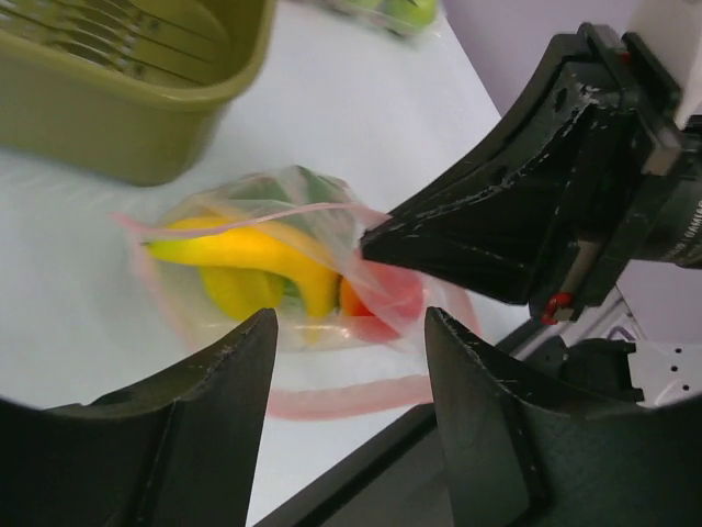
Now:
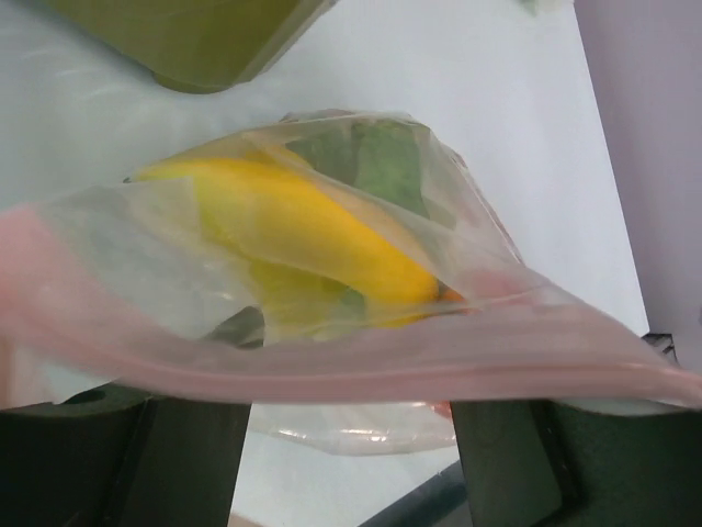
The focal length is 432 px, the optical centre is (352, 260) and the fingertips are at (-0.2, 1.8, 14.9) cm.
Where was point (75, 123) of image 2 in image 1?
[88, 224]
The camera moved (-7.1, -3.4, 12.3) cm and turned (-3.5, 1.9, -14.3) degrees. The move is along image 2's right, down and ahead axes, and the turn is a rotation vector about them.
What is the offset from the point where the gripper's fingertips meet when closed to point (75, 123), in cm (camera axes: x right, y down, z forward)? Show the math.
In image 1: (88, 224)
Lens distortion: small, but there's too little parallax to triangulate reliably
Depth ≈ 23.6 cm
Right of the camera = (x - centre x) · depth / focal length = (75 - 352) · 23.6 / 432 = -15.1 cm
Down from the camera = (y - centre y) · depth / focal length = (123 - 260) · 23.6 / 432 = -7.5 cm
Offset = (right, down, depth) - fingertips = (-15.1, -7.5, 23.6) - (-0.2, 1.8, 14.9) = (-14.9, -9.3, 8.7) cm
Between the fingers? no
